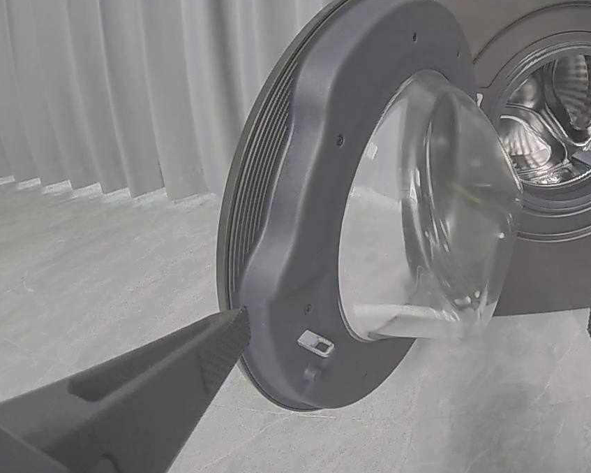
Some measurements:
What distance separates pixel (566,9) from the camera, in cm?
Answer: About 36.2 centimetres.
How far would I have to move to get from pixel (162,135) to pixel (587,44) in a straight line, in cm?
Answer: About 126.6 centimetres.
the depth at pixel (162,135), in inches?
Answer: About 49.4 inches.
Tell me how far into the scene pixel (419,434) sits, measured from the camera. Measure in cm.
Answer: About 61.7 centimetres.
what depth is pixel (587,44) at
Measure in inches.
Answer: About 15.1 inches.
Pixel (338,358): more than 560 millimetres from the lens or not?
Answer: No.
